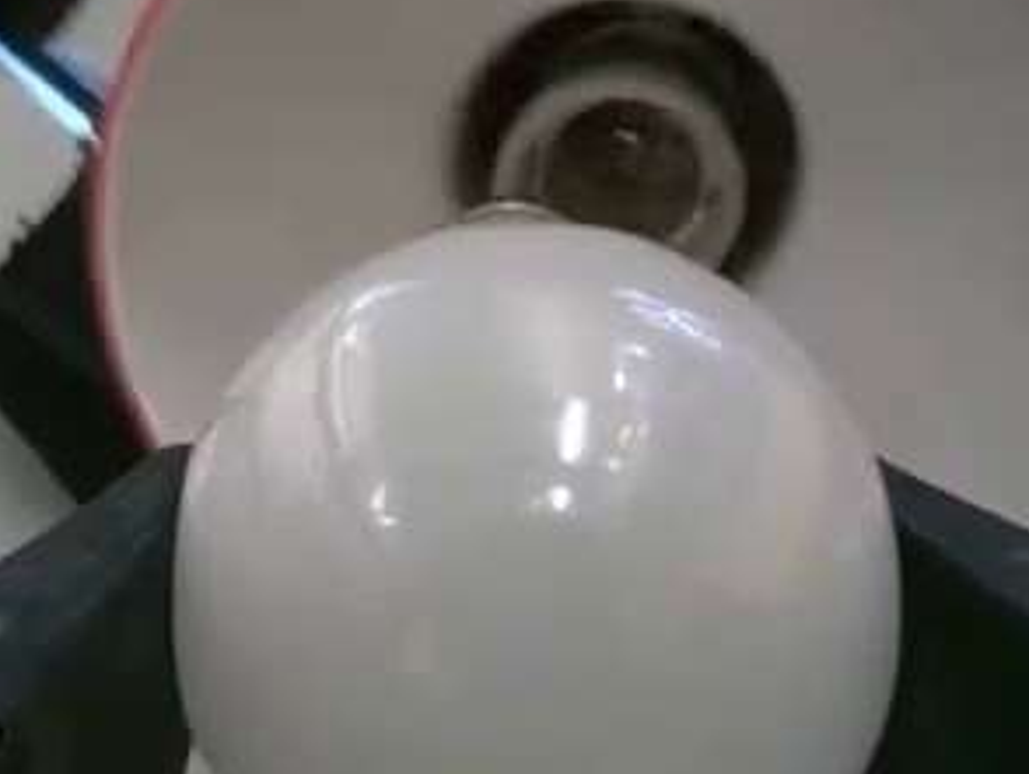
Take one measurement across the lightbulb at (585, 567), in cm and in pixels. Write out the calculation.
Physical size ≈ 5.2 cm
Edges: (176, 567), (894, 567)
Apparent size = 894 - 176 = 718 px
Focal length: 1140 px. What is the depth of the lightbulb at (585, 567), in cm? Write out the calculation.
Distance from the camera = focal length · physical size / apparent size = 1140 · 5.2 / 718 = 8.3 cm
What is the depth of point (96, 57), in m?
3.358
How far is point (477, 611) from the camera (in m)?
0.076
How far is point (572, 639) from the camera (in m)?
0.075
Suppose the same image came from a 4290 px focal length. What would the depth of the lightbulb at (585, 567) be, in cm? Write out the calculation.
Distance from the camera = focal length · physical size / apparent size = 4290 · 5.2 / 718 = 31.1 cm
